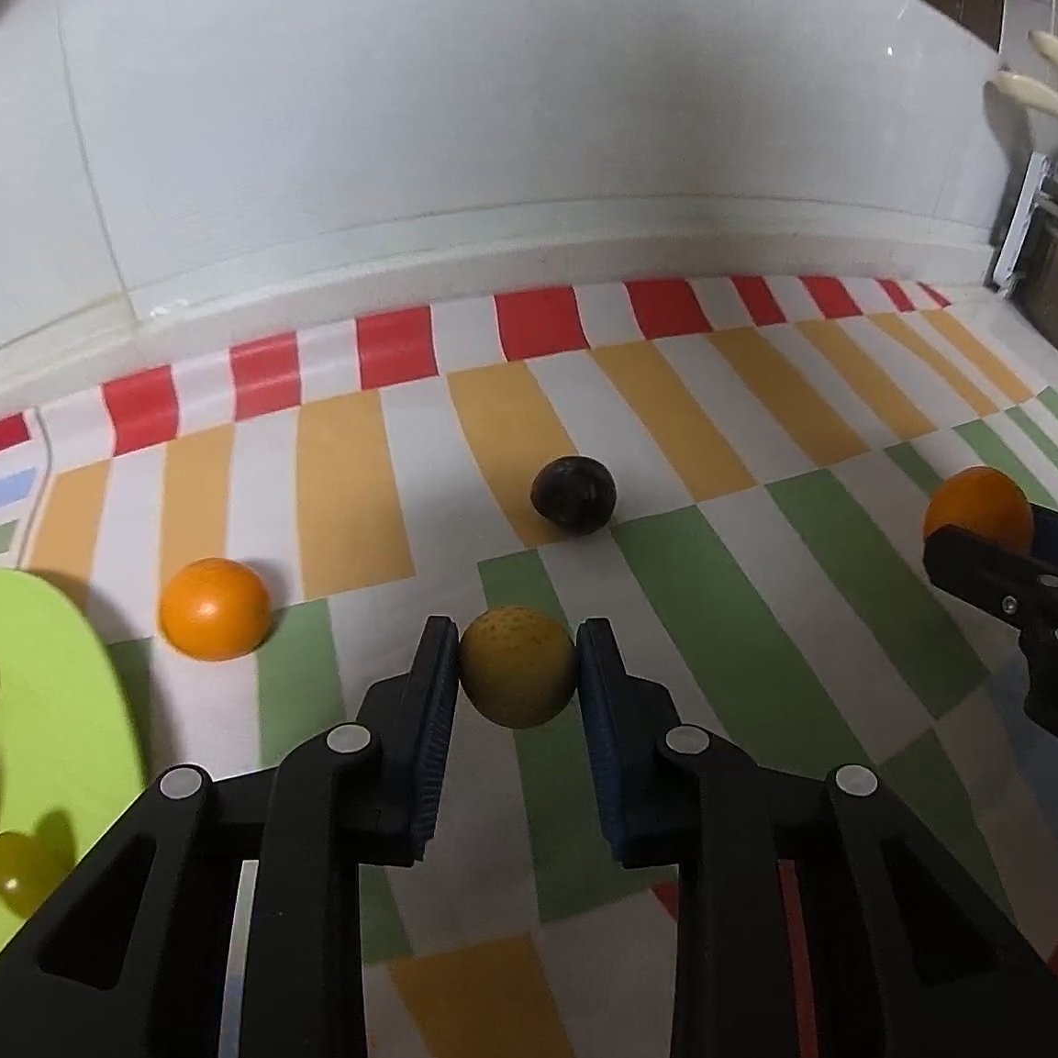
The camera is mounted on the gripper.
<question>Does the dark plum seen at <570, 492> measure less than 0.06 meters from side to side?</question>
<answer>yes</answer>
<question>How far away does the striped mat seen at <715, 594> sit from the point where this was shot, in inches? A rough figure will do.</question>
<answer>~7 inches</answer>
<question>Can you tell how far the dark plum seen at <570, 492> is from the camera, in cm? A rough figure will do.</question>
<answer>~18 centimeters</answer>
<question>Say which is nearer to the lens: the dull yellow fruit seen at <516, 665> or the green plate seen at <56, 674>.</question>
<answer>the dull yellow fruit</answer>
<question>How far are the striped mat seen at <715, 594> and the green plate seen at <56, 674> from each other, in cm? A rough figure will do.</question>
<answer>~22 centimeters</answer>
